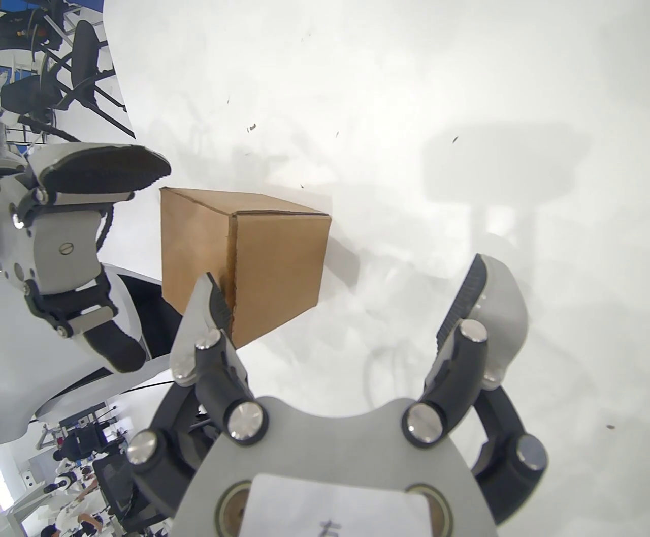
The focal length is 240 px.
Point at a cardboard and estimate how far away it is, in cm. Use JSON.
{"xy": [262, 246], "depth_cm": 12.4}
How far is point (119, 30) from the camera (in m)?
0.317
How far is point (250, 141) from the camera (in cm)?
20.7
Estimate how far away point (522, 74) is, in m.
0.108
